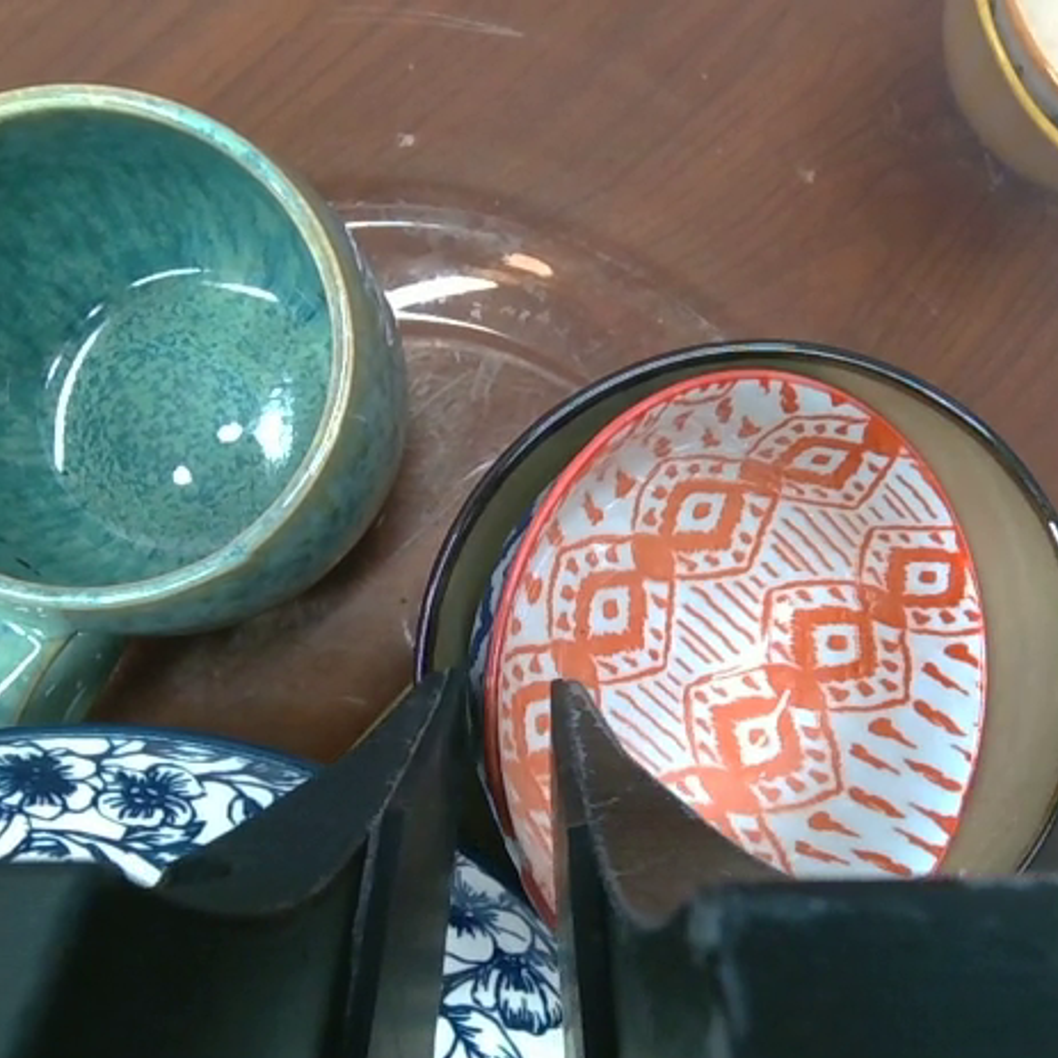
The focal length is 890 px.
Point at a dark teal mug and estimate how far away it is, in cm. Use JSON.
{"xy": [110, 378], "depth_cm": 22.4}
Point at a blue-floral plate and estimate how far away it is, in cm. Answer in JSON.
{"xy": [124, 796], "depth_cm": 15.9}
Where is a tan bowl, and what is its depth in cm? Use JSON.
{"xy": [992, 99], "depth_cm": 23.1}
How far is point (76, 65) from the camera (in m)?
0.236
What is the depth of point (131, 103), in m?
0.155
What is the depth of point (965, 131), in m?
0.280
